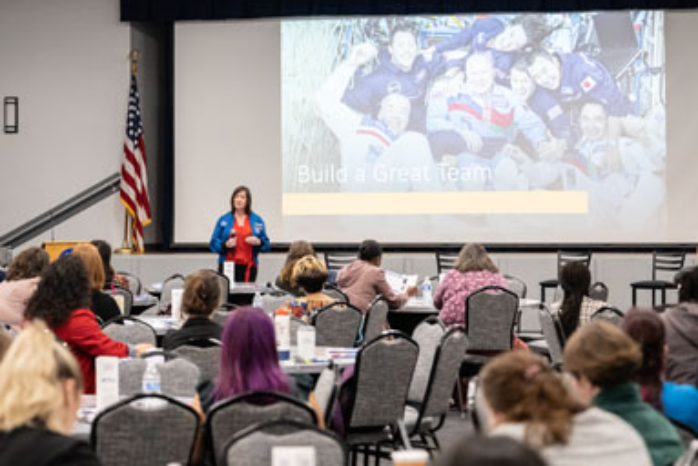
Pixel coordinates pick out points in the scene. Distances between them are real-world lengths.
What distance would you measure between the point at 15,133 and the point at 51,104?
2.02ft

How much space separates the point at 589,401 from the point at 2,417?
5.76ft

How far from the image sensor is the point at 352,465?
28.3 feet

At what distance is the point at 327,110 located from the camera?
773 inches

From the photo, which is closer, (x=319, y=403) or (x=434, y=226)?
(x=319, y=403)

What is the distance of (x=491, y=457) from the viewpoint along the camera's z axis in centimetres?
210

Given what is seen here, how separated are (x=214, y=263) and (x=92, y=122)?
2490mm

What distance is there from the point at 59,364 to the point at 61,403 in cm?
26

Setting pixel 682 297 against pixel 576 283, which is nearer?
pixel 682 297

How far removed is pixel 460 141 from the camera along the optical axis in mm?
19269

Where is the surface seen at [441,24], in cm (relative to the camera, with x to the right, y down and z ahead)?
(116, -259, 1932)

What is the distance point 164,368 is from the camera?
6834 millimetres

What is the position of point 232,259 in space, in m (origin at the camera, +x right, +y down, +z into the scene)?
(-1.18, 0.27, 15.80)

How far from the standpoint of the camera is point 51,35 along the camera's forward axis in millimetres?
19994

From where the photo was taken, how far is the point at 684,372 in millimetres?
7356

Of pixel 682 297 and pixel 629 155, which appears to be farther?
pixel 629 155

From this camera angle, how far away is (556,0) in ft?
62.4

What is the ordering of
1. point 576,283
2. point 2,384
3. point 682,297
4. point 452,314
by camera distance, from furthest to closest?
point 452,314, point 576,283, point 682,297, point 2,384

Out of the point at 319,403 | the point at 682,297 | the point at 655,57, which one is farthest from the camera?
the point at 655,57

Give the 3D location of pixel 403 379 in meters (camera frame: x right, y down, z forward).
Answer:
(0.29, 0.77, 8.24)

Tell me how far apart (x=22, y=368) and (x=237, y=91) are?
1633 centimetres

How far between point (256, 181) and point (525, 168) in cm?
346

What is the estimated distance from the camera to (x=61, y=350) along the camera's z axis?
415 cm
